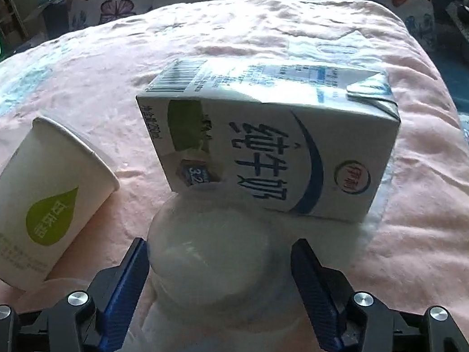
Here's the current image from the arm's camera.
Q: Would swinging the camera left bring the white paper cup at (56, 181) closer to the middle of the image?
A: yes
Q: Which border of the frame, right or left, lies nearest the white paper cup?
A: left
